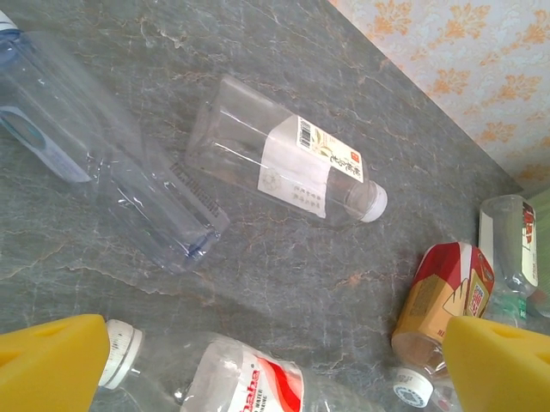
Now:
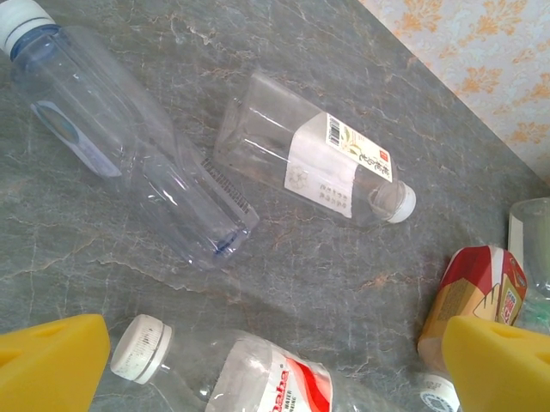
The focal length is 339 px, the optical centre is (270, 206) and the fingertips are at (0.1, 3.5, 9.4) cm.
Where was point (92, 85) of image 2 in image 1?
[56, 91]
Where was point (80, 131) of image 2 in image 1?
[47, 137]
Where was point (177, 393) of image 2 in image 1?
[149, 397]
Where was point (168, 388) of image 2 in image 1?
[140, 392]
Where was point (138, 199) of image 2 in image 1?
[107, 204]
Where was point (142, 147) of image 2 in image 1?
[109, 152]
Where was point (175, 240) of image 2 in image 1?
[147, 245]
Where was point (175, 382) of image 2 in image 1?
[147, 386]
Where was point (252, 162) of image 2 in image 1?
[224, 165]
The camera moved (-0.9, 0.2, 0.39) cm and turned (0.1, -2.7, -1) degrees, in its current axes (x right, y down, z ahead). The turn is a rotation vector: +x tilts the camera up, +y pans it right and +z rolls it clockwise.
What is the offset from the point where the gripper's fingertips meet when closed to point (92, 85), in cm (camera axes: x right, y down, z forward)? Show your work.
Match in image 1: (56, 91)
Lens distortion: small, but the parallax is too slight for a reliable depth
Depth by eye ≈ 17.8 cm
Right of the camera ≈ -9.5 cm
Down from the camera ≈ -6.4 cm
From the fingertips = (right, down, depth) - fingertips = (-9.5, -6.4, 17.8) - (0.1, 3.5, 9.4) = (-9.6, -9.9, 8.4) cm
Between the fingers? no
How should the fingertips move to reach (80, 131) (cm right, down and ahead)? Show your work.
Match in image 1: (47, 137)
Lens distortion: small, but the parallax is too slight for a reliable depth
Depth by eye ≈ 18.4 cm
Right of the camera = (x - centre x) * depth / focal length = (80 - 270) * 18.4 / 339 = -10.3 cm
Down from the camera = (y - centre y) * depth / focal length = (131 - 206) * 18.4 / 339 = -4.1 cm
From the fingertips = (right, down, depth) - fingertips = (-10.3, -4.1, 18.4) - (0.1, 3.5, 9.4) = (-10.4, -7.6, 9.0) cm
Between the fingers? no
